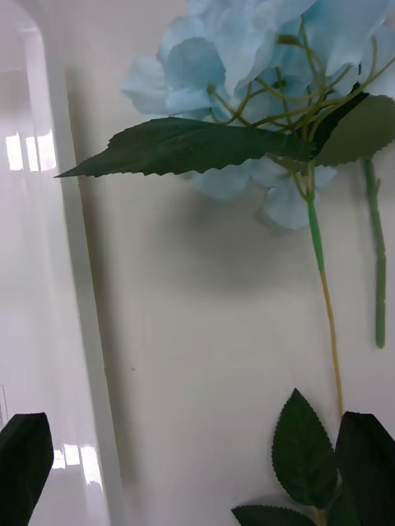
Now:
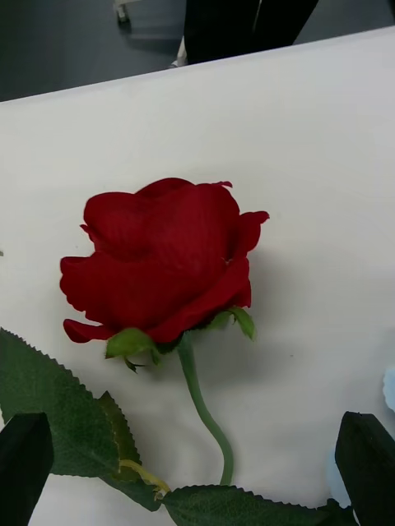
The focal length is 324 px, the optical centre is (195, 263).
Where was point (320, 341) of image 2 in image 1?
out of view
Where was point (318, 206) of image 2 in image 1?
out of view
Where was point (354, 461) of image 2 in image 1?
on the gripper
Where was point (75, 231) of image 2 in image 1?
out of view
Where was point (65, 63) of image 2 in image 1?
out of view
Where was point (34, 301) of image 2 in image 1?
out of view
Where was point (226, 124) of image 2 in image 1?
out of view
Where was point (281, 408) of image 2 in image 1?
out of view
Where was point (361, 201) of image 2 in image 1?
out of view
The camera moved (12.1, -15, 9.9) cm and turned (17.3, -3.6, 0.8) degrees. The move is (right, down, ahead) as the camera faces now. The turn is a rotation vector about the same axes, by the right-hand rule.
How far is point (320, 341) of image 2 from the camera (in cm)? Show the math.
In image 1: out of view, so can't triangulate
Depth ≈ 16.5 cm
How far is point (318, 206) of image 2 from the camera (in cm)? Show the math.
In image 1: out of view, so can't triangulate
Depth ≈ 18.8 cm
